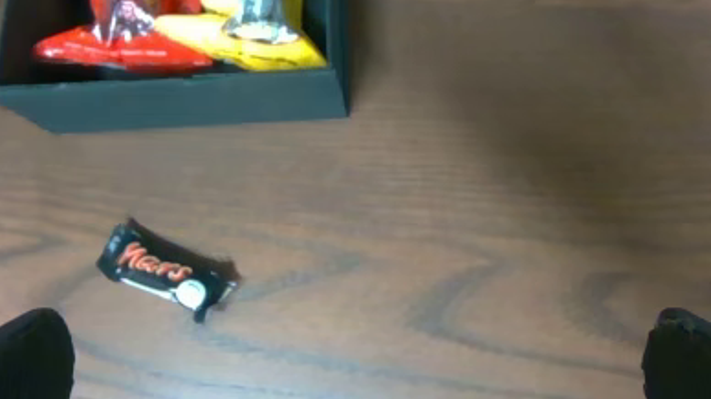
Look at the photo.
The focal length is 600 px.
For the fingers to line up with the Oreo packet located at (145, 262), the hand should shift 12.6cm left.
Measured along the approach axis, the fingertips are short of the Oreo packet located at (145, 262) by 22.0cm.
